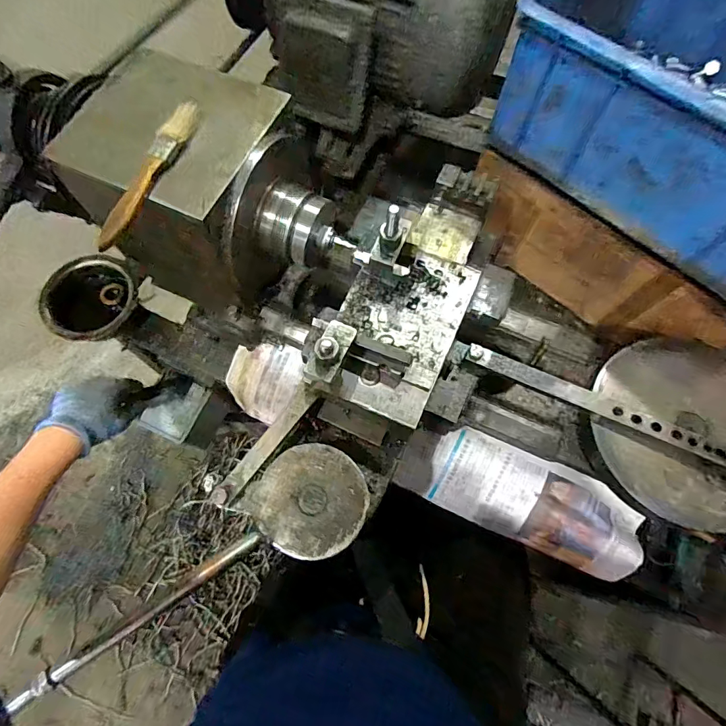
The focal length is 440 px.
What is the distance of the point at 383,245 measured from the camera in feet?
1.333

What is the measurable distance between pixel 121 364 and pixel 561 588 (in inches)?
56.91

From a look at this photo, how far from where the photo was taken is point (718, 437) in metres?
0.450

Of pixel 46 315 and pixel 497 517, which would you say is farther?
pixel 46 315

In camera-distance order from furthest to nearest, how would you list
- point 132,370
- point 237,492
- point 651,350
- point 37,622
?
point 132,370, point 37,622, point 651,350, point 237,492

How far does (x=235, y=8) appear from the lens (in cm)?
62.0

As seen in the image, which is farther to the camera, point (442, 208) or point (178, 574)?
point (178, 574)

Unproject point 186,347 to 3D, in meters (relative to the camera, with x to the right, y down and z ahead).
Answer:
(-0.267, -0.021, 0.641)

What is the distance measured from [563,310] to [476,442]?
25.1 centimetres

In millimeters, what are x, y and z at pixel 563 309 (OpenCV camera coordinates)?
(283, -74, 647)

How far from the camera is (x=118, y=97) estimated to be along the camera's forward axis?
0.399 meters

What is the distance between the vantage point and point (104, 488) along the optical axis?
1.221 m

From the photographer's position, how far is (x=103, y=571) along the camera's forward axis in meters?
1.144

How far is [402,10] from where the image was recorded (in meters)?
0.521

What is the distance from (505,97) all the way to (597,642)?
1267 millimetres

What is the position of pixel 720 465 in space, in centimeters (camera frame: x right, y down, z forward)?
(33.3, 9.7, 43.4)

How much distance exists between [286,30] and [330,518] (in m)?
0.554

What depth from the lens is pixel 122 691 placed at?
1.049m

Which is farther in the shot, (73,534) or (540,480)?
(73,534)

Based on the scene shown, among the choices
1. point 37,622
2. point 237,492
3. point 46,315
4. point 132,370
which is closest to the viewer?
point 237,492

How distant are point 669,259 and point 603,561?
0.336 metres

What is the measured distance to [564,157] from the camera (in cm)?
49.7

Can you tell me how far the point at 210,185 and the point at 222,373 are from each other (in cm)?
33.0
